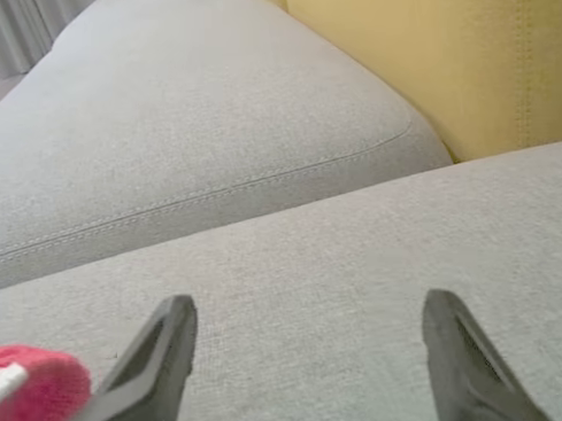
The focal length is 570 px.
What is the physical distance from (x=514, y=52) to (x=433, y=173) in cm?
16.9

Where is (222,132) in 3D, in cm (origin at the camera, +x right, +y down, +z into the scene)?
(-5.3, -6.9, 52.5)

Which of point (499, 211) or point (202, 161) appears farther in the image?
point (202, 161)

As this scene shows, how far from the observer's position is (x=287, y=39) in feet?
2.62

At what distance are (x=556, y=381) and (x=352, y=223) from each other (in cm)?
14.6

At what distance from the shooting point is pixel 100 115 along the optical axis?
61.9cm

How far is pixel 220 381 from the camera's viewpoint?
0.20 m

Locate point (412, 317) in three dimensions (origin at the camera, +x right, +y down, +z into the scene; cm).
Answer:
(5.0, 4.1, 21.1)

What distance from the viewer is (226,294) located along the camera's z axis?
0.25m

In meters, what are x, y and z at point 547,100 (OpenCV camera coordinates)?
(0.214, -0.088, 0.457)

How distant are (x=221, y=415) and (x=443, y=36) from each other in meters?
0.44

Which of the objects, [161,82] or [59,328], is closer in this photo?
[59,328]

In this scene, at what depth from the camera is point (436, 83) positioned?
56.0 centimetres

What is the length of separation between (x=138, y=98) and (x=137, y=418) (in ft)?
1.97

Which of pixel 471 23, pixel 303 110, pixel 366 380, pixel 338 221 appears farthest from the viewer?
pixel 303 110

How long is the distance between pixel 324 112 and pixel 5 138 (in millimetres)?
371

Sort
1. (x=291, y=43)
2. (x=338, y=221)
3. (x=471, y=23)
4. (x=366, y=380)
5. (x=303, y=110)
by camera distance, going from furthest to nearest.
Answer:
(x=291, y=43) → (x=303, y=110) → (x=471, y=23) → (x=338, y=221) → (x=366, y=380)

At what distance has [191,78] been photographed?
67.4cm

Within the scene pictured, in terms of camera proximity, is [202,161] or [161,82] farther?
[161,82]

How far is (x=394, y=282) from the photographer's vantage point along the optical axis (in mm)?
234

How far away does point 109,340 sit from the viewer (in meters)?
0.24

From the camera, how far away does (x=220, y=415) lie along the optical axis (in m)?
0.18

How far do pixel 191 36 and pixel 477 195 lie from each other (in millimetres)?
722
